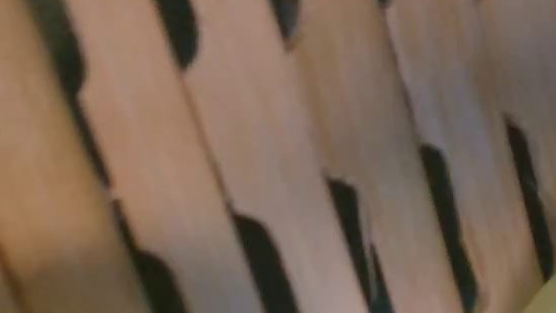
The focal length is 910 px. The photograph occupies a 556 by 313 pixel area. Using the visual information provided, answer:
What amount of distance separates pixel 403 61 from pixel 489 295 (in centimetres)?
3.8

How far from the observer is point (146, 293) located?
0.388ft

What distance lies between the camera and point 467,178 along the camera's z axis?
129mm

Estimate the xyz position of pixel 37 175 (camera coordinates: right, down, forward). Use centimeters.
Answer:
(-2.8, 0.2, 11.3)

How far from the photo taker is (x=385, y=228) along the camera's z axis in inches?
4.96

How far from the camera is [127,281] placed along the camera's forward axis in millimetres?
117

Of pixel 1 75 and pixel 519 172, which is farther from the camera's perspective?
pixel 519 172

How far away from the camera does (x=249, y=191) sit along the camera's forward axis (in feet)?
0.394

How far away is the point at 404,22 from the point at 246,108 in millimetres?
25

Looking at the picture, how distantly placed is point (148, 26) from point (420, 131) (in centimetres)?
3.9

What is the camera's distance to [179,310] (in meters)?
0.120

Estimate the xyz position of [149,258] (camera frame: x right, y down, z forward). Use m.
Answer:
(-0.016, 0.013, 0.118)

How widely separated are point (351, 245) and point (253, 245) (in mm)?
14

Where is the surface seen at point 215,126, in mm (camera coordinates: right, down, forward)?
(-8, -4, 118)

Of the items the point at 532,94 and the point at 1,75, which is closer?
the point at 1,75

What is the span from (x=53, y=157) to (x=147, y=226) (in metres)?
0.014

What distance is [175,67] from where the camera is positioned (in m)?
0.116

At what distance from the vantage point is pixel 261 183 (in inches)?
4.74

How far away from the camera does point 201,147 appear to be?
4.63 inches
